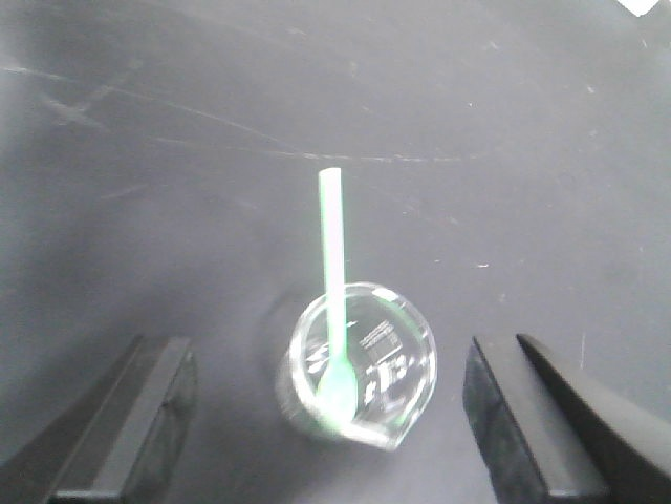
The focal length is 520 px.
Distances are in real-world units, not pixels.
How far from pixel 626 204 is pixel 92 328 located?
1.003 feet

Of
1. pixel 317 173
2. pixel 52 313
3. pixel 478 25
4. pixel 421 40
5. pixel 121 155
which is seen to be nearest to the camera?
pixel 52 313

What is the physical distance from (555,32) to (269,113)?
23.5cm

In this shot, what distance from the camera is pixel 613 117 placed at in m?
0.356

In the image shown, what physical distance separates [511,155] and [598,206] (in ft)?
0.200

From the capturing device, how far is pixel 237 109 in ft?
0.915

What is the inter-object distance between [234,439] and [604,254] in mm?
227

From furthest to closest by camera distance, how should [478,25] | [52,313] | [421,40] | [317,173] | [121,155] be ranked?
1. [478,25]
2. [421,40]
3. [317,173]
4. [121,155]
5. [52,313]

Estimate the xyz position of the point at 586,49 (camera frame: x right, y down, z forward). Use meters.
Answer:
(0.184, -0.136, 0.382)

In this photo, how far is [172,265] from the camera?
0.234m

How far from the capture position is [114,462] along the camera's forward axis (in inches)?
3.16

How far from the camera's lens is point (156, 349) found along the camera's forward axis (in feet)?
0.364

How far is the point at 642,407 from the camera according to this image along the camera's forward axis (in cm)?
27.3

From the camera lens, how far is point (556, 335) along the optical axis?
270 mm

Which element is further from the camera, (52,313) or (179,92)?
(179,92)

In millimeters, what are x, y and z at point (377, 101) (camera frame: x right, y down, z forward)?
(26, -80, 307)

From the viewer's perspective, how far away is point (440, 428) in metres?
0.234

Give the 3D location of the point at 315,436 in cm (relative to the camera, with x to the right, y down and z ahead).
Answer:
(-0.8, 8.4, 21.9)

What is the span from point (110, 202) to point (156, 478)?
173mm

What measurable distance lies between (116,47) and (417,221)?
18.4 cm

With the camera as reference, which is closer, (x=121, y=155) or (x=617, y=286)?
(x=121, y=155)

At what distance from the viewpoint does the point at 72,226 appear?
0.758ft
